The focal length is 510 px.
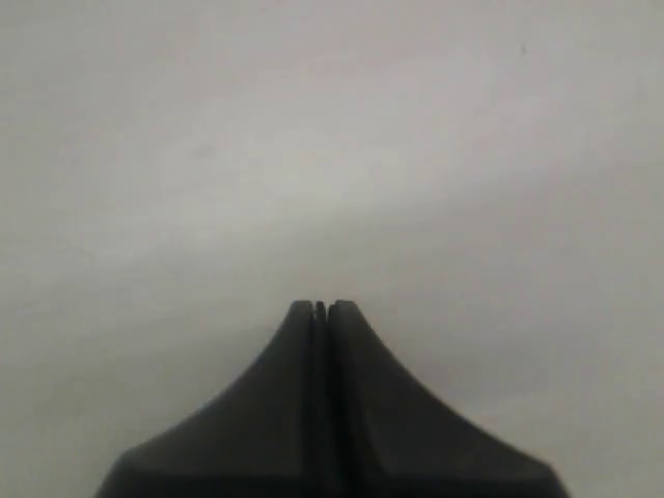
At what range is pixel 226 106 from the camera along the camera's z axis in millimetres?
266

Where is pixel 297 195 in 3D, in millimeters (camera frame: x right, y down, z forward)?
(-17, -16, 267)

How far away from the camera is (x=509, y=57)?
258 mm

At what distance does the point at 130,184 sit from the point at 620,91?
0.837 ft

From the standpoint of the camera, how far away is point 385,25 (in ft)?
0.852

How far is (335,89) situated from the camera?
0.864 ft

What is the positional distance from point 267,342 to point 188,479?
0.739 feet

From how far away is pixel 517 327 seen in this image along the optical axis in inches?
10.49

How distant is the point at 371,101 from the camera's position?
0.263m

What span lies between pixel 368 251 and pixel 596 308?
0.120 m

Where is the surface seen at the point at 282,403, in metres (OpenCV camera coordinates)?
(-0.007, 0.025, 0.073)

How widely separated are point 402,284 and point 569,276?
0.085 m

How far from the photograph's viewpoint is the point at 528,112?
0.260 m

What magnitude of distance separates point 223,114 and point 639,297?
0.767 ft

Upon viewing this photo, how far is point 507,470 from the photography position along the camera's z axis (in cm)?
5.4

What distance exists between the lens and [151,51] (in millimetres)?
267

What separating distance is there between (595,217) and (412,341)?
0.370 feet

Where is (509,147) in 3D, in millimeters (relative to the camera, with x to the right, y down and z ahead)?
(92, -40, 261)
